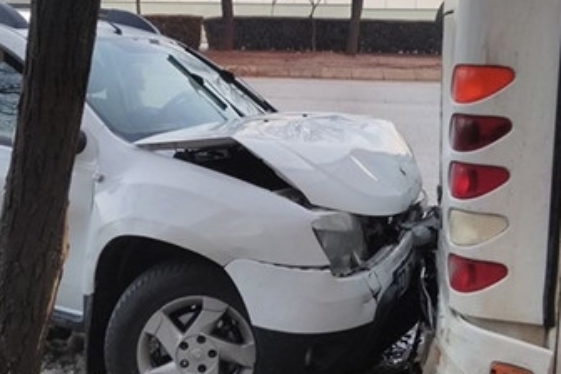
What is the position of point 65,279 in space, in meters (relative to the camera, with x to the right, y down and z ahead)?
(-1.06, 0.46, 3.97)

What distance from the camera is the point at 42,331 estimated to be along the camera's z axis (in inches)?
113

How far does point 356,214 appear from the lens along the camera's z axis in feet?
11.5

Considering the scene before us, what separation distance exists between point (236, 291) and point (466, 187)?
4.12ft

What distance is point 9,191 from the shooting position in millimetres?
2698

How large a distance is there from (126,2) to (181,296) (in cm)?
3687

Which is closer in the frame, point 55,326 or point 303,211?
point 303,211

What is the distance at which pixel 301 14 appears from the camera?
32404 millimetres

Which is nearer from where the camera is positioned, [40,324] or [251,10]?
[40,324]

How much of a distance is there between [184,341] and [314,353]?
569 mm

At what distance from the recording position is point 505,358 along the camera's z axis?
2629mm

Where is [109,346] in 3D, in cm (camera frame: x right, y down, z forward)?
(-75, 70, 356)

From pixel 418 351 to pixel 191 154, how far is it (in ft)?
5.08

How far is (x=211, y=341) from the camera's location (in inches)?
137

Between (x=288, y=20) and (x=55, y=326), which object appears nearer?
(x=55, y=326)

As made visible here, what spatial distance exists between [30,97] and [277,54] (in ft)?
76.7

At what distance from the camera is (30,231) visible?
2.71 metres

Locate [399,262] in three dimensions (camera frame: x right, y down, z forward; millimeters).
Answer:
(539, 342, 3683)

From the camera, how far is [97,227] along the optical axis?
3.56 metres

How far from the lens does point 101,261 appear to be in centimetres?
359

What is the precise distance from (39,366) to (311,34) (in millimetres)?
24628

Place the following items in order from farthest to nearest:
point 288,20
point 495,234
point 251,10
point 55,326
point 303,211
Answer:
point 251,10 > point 288,20 > point 55,326 > point 303,211 > point 495,234

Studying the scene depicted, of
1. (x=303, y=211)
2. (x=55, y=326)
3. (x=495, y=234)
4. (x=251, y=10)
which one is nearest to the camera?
(x=495, y=234)
